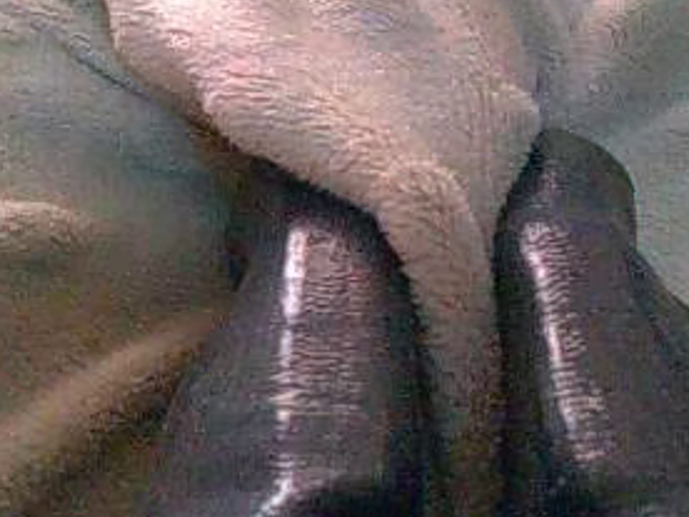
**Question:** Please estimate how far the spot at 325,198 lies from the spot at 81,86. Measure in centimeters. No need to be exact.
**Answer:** 3 cm

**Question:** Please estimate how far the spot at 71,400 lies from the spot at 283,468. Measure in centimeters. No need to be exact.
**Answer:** 3 cm

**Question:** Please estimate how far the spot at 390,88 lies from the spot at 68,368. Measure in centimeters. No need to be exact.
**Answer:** 4 cm

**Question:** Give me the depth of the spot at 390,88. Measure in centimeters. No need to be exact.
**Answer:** 8 cm

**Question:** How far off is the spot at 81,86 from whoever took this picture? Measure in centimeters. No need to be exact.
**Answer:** 10 cm

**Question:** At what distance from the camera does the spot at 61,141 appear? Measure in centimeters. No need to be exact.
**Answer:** 10 cm

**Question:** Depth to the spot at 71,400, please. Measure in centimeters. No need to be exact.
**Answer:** 8 cm

